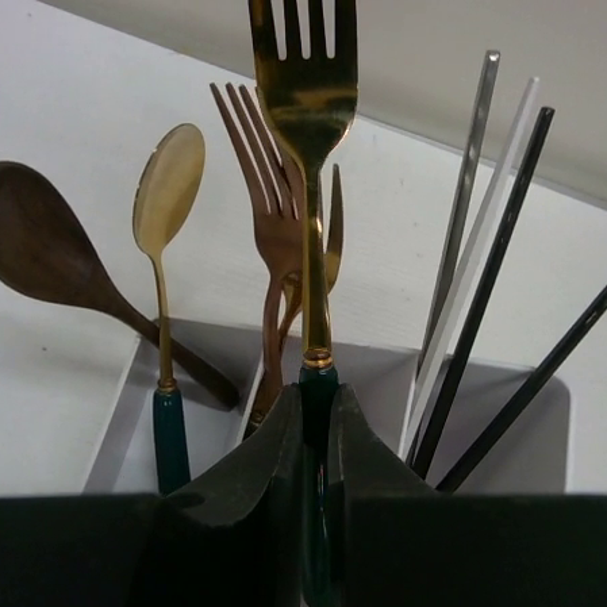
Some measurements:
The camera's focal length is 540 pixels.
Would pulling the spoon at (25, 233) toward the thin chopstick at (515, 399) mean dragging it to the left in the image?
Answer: No.
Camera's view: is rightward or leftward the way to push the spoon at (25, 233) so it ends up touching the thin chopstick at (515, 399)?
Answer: Rightward.
